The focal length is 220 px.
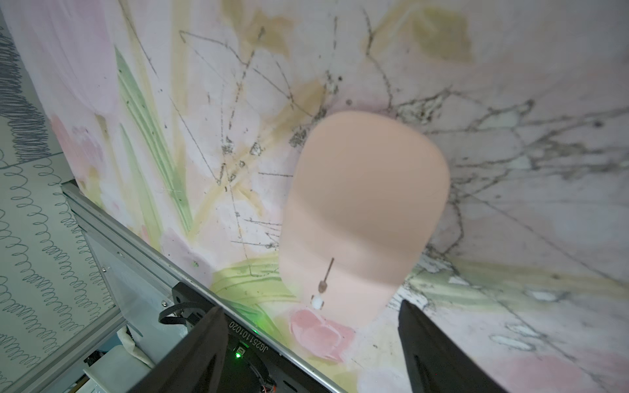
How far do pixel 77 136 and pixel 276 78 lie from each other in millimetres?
232

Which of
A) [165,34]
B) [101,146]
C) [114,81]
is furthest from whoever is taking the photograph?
[101,146]

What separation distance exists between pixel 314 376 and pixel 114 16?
282 millimetres

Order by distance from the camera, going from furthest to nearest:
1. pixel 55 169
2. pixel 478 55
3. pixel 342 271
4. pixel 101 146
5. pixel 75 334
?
pixel 75 334 > pixel 55 169 > pixel 101 146 > pixel 342 271 > pixel 478 55

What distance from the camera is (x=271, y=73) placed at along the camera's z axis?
96 mm

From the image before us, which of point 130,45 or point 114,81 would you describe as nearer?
point 130,45

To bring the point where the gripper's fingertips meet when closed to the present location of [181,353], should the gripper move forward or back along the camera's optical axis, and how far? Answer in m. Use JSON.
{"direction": "back", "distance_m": 0.026}

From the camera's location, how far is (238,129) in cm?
11.8

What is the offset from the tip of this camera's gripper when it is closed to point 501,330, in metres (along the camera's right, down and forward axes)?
(0.086, 0.008, 0.004)

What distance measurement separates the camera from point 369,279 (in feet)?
0.292

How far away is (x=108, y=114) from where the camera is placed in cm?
16.7

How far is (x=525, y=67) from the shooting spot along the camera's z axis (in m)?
0.062

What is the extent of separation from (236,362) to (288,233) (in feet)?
0.593

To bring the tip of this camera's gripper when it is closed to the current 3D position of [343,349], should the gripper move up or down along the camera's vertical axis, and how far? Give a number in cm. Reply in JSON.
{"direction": "down", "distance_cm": 5.7}

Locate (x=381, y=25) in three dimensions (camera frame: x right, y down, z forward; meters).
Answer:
(0.023, -0.051, 0.072)

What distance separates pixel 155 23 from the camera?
11.2 cm

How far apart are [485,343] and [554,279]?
4.5 cm

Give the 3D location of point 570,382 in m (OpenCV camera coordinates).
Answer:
(0.113, 0.077, 0.096)

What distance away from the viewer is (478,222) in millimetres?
85

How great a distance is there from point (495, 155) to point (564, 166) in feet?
0.058

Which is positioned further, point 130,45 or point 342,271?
point 130,45

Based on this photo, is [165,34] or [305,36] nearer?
[305,36]

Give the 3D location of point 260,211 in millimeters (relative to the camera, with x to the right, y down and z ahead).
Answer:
(-31, 11, 137)

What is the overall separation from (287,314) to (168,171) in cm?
13.7

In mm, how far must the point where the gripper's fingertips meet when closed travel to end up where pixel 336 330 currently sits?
74

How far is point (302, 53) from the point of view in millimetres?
87

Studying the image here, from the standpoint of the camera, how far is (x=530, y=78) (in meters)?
0.063
